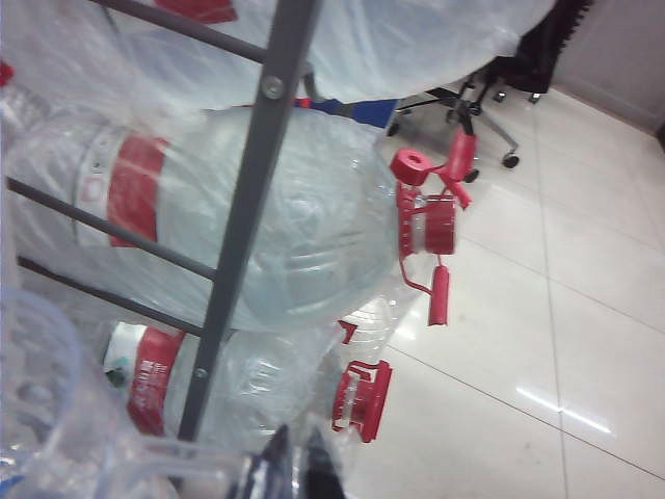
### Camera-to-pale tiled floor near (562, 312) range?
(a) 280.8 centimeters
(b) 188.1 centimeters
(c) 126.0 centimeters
(c) 126.0 centimeters

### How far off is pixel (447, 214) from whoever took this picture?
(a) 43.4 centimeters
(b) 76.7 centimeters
(a) 43.4 centimeters

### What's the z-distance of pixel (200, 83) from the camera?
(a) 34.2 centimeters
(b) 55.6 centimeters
(a) 34.2 centimeters

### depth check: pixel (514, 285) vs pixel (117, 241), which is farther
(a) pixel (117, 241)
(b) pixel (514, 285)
(b) pixel (514, 285)

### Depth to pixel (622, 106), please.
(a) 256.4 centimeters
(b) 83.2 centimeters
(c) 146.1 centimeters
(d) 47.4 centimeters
(a) 256.4 centimeters

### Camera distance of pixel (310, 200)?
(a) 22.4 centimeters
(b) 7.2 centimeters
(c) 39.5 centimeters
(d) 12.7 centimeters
(c) 39.5 centimeters

